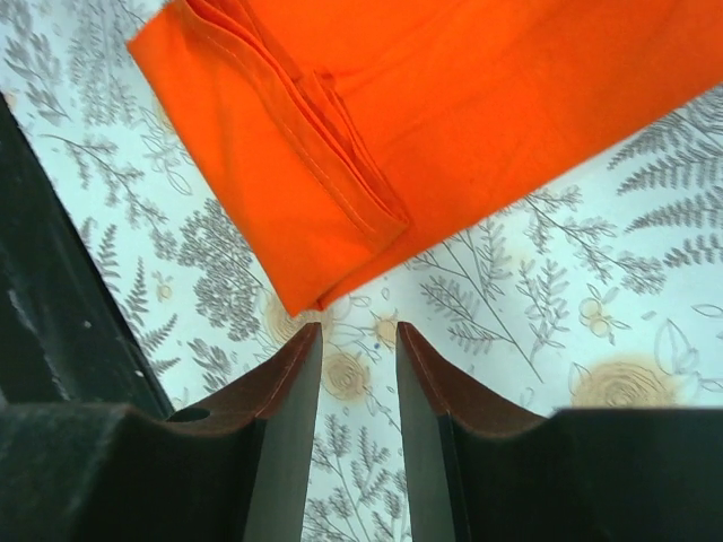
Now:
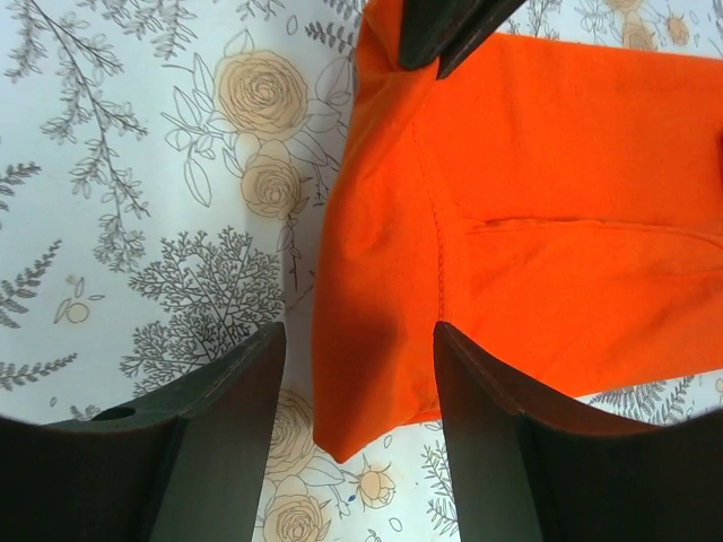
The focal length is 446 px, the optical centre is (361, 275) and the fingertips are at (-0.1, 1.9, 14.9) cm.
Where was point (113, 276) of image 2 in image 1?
[169, 263]
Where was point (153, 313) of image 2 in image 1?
[196, 273]
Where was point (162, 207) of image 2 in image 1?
[170, 210]
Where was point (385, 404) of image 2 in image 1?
[317, 272]
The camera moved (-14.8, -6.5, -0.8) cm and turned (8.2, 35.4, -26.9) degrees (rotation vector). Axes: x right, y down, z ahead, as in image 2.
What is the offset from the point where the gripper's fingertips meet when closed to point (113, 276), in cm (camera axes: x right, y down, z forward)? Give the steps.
In image 1: (169, 263)
Lens distortion: small
With the camera's turn undone = (169, 263) rotated by (-8.2, -35.4, 26.9) degrees = (-307, 99)
Disparity in x = -307 - 113 = -420 px
Pixels from centre = -307 - 361 = -668 px
Depth = (focal length * move right - pixels from centre * move ahead) / disparity = (446 * (-14.8) - (-668) * (-0.8)) / (-420) = (-6600.8 - 534.4) / (-420) = -7135.2 / (-420) = 17.0 cm
Right of the camera ≈ -9.6 cm
Down from the camera ≈ 0.0 cm
From the fingertips = (right, down, depth) - fingertips = (-9.6, 0.0, 17.0) - (-0.1, 1.9, 14.9) = (-9.5, -1.9, 2.1) cm
Would the fingertips close on that exact spot? no
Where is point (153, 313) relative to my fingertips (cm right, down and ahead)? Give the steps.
In image 1: (196, 273)
Lens distortion: small
With the camera's turn undone = (196, 273) rotated by (-8.2, -35.4, 26.9) degrees = (-254, 141)
Disparity in x = -254 - 153 = -407 px
Pixels from centre = -254 - 361 = -615 px
Depth = (focal length * move right - pixels from centre * move ahead) / disparity = (446 * (-14.8) - (-615) * (-0.8)) / (-407) = (-6600.8 - 492) / (-407) = -7092.8 / (-407) = 17.4 cm
Right of the camera = (x - centre x) * depth / focal length = (153 - 361) * 17.4 / 446 = -8.1 cm
Down from the camera = (y - centre y) * depth / focal length = (313 - 275) * 17.4 / 446 = 1.5 cm
From the fingertips = (right, down, depth) - fingertips = (-8.1, 1.5, 17.4) - (-0.1, 1.9, 14.9) = (-8.0, -0.4, 2.5) cm
Would the fingertips close on that exact spot? no
